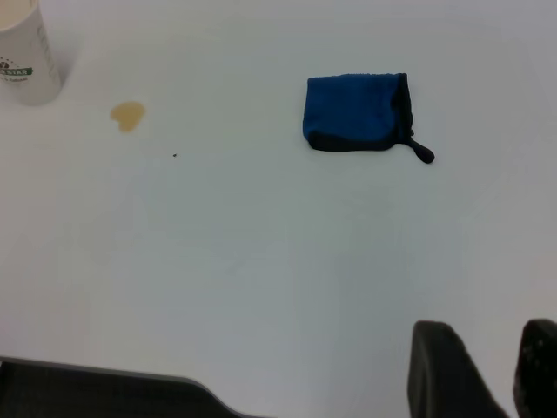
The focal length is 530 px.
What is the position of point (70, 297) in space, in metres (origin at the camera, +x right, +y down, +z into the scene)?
(-0.195, 0.080, 0.511)

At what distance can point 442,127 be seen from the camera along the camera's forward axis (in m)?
0.618

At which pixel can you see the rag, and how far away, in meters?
(352, 111), 0.622 meters

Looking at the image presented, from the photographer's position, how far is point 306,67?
0.676m

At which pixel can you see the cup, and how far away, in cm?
(26, 52), 58.1 cm

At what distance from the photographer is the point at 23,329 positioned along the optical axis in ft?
1.621

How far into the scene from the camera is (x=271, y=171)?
1.929 ft

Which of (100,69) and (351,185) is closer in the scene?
(351,185)

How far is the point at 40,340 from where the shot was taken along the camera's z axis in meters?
0.488

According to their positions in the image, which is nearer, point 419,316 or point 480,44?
point 419,316

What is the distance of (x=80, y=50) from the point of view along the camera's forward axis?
27.59 inches

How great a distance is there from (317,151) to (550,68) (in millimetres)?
323

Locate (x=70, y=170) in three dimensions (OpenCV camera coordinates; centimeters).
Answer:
(-22.6, -4.8, 59.4)

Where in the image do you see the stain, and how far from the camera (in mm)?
(127, 115), 636 mm

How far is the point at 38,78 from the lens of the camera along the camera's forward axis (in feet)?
2.025

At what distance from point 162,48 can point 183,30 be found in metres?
0.042

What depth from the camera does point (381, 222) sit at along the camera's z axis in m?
0.550

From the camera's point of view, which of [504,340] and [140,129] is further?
[140,129]

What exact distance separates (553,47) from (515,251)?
322 mm

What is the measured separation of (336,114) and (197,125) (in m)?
0.163
